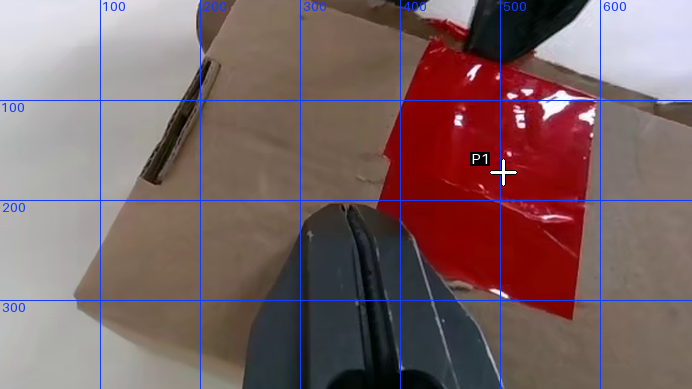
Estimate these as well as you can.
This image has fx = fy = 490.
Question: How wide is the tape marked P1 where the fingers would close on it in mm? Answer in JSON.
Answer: {"answer_mm": 46}

